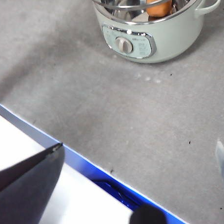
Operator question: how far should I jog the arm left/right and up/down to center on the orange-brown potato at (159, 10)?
3.4 cm to the right and 9.3 cm up in the gripper's frame.

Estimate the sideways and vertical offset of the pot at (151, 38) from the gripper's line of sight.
Move 1.4 cm to the right and 4.0 cm up to align with the pot at (151, 38).

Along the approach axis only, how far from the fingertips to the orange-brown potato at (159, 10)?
Roughly 41.3 cm.

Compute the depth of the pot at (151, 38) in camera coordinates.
Depth: 42.9 cm.

